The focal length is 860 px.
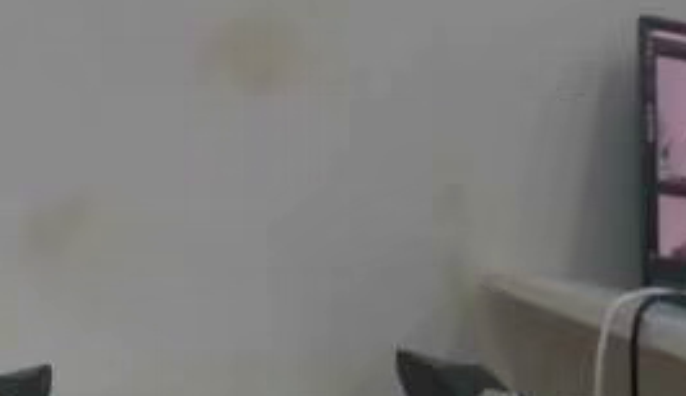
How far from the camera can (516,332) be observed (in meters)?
0.814

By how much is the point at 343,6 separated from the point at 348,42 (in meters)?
0.032

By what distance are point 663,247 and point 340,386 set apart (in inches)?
11.77

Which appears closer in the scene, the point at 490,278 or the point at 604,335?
the point at 604,335

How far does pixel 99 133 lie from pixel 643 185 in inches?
18.43

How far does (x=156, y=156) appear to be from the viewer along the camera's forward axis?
73.1cm

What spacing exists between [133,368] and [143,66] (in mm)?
265

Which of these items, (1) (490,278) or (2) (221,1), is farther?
(1) (490,278)

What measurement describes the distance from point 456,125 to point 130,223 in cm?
30.8

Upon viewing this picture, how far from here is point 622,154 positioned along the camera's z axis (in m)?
0.858

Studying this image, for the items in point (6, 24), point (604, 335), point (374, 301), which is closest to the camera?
point (604, 335)

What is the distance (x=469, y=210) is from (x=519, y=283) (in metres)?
0.086

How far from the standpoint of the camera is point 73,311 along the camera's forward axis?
72.0cm

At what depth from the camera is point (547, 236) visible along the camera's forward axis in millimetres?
841

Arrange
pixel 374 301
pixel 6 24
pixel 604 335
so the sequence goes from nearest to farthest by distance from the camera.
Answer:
1. pixel 604 335
2. pixel 6 24
3. pixel 374 301

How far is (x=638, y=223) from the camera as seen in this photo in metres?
0.864

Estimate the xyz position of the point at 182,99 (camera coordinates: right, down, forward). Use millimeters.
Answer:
(-141, -86, 734)

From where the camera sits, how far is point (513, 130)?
2.706ft

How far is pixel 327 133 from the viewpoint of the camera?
2.538 feet

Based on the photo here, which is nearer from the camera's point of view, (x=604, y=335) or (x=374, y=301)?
(x=604, y=335)

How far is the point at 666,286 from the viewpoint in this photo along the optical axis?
76.9cm

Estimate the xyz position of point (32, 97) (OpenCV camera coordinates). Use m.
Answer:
(-0.264, -0.086, 0.696)

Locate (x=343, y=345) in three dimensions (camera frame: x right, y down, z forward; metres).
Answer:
(-0.004, 0.132, 0.790)
